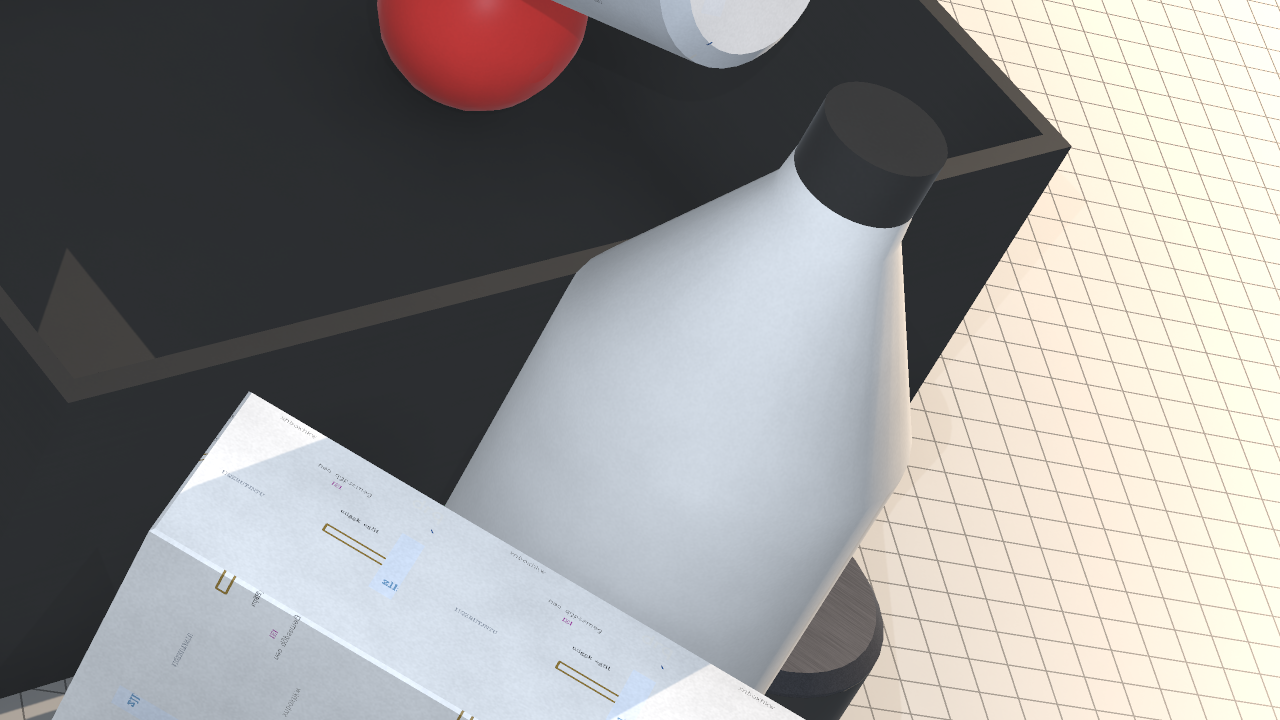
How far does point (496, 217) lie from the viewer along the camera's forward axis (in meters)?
1.597

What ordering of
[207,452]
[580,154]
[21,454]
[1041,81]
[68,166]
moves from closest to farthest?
[207,452], [21,454], [68,166], [580,154], [1041,81]

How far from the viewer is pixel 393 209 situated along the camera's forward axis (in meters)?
1.579

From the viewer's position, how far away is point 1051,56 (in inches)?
70.71

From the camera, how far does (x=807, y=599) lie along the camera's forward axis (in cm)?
120.6

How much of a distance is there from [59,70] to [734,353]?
0.449m

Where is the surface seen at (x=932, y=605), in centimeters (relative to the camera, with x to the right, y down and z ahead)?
(8.6, 7.2, 155.5)

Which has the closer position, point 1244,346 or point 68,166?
point 68,166

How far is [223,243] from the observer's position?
1.534 metres

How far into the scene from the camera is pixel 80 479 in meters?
1.307

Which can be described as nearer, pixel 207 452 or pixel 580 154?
pixel 207 452

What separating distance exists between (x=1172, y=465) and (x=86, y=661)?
572mm

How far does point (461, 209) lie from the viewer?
159.3cm

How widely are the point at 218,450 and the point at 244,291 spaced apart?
359 millimetres

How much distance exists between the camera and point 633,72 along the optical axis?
1650mm

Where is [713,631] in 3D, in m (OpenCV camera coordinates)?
(0.017, 0.062, 1.197)

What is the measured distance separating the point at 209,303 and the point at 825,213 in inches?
15.50
